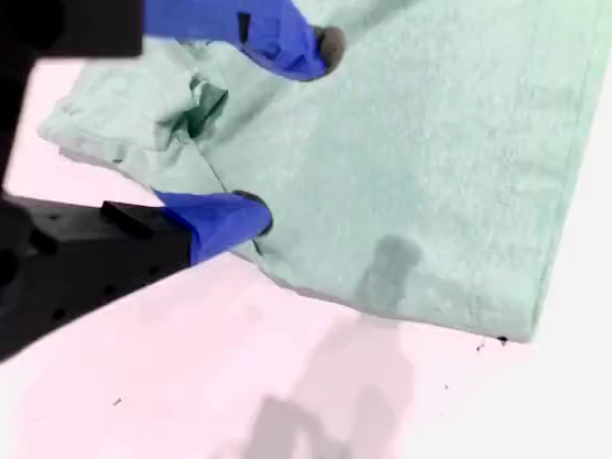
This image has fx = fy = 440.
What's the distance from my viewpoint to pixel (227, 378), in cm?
Looks like 16.8 cm.
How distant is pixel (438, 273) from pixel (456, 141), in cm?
Looks like 4.1 cm.
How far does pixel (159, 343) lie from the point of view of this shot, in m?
Maybe 0.194 m.
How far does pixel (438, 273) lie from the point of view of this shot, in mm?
131 mm from the camera.
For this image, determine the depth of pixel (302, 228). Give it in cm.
That's 15.8 cm.
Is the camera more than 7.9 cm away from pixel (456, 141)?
Yes
